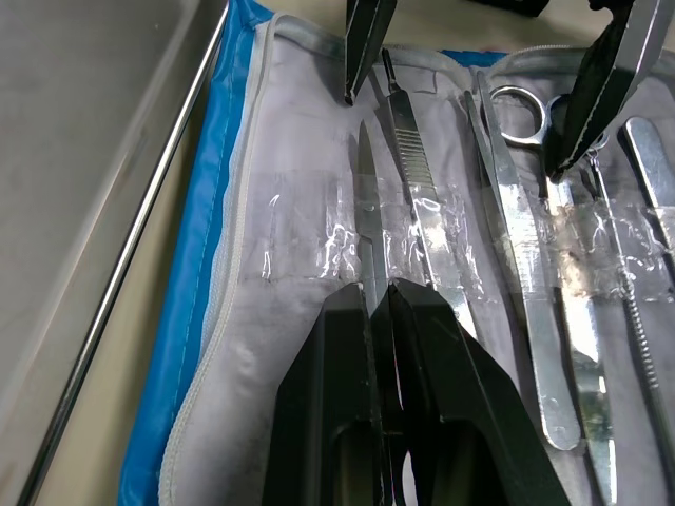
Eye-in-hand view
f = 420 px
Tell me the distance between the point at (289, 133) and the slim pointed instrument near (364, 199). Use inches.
1.3 inches

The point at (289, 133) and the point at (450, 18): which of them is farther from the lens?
The point at (450, 18)

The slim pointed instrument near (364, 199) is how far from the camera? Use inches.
4.9 inches

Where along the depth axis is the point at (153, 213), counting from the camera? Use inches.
5.1 inches

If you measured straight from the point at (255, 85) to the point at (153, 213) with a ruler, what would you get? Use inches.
2.1 inches

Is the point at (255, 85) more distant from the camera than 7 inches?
No

